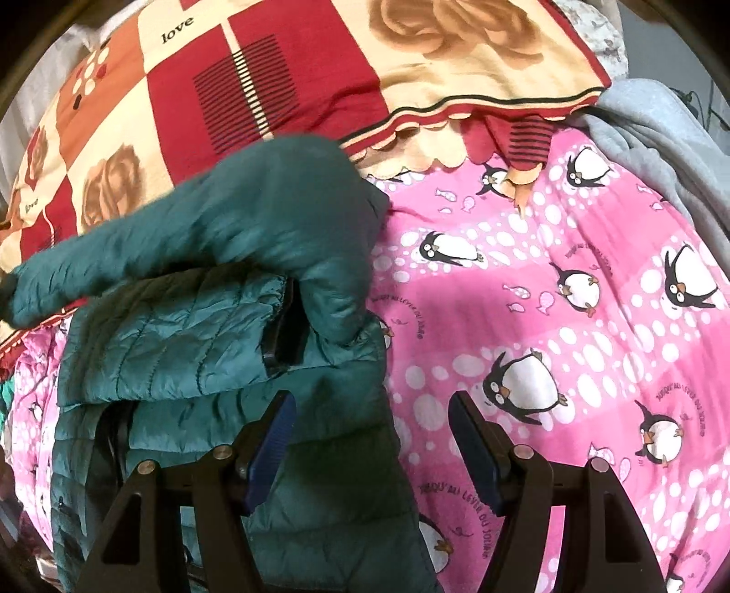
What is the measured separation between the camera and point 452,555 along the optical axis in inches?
4.06

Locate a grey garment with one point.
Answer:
(662,137)

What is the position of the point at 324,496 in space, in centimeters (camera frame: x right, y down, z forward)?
(-2.1, 8.4, 11.7)

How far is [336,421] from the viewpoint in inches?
5.64

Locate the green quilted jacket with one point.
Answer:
[192, 347]

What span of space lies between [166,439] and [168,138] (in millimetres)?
350

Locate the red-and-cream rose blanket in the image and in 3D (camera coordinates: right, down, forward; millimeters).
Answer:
[283, 91], at (-94, -256, 222)

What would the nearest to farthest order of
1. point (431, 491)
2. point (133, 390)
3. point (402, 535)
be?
point (402, 535)
point (431, 491)
point (133, 390)

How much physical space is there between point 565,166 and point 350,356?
0.267 meters

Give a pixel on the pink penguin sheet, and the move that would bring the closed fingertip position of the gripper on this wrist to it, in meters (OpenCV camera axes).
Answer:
(570, 292), offset (0.170, -0.063, 0.064)

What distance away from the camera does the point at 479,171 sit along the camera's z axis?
10.21 inches

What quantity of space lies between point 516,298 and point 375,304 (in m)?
0.112

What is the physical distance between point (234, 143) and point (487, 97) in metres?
0.282

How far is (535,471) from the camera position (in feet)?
0.199

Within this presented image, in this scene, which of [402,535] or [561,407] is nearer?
[402,535]

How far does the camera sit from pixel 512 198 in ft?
0.807

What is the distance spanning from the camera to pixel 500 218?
25.0 cm

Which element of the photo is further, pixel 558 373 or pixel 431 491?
pixel 558 373

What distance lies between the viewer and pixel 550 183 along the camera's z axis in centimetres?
20.9

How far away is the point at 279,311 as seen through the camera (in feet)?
0.539

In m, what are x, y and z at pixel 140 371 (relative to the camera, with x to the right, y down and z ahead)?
(-0.165, 0.035, 0.153)
